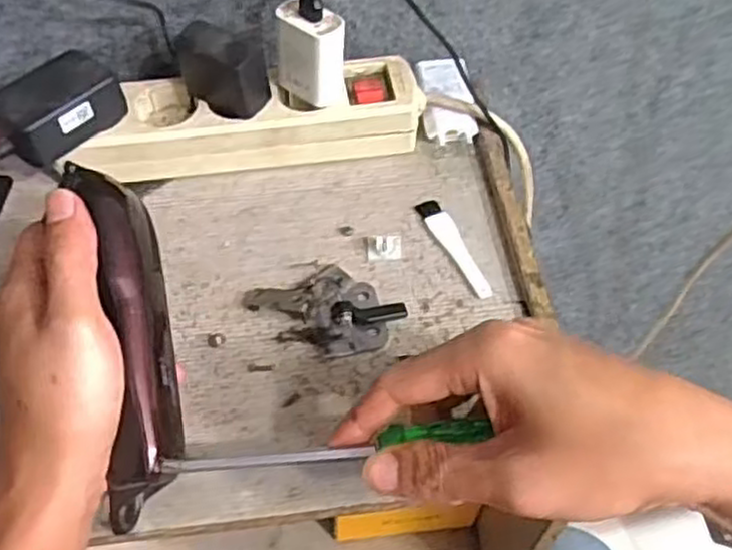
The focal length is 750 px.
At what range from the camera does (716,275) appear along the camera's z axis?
2.610 ft

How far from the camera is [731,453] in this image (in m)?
0.259

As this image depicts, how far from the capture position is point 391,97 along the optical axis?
18.61 inches

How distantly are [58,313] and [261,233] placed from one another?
0.160 meters

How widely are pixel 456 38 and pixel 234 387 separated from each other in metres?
0.285

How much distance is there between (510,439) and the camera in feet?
0.934

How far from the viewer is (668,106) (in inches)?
23.34

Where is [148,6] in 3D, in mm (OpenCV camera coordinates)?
(-134, -166, 462)

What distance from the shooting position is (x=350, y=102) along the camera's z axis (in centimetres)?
47.4

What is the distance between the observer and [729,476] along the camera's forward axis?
255 mm

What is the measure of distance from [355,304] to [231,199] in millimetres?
111

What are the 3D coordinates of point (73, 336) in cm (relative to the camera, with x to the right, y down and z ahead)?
(-12.2, 2.6, 31.1)

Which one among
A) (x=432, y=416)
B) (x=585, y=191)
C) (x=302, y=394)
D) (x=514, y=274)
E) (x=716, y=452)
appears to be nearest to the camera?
(x=716, y=452)

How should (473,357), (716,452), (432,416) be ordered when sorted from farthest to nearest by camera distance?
1. (432,416)
2. (473,357)
3. (716,452)

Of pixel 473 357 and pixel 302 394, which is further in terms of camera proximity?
pixel 302 394

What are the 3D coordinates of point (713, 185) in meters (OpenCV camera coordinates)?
(0.317, -0.082, 0.682)

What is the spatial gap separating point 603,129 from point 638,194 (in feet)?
0.322

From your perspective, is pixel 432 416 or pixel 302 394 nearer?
pixel 432 416

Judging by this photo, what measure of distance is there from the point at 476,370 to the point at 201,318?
0.189 metres

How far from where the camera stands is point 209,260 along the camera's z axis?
17.46 inches

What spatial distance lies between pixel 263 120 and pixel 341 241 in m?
0.087

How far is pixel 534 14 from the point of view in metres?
0.507

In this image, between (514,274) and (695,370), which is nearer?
(514,274)
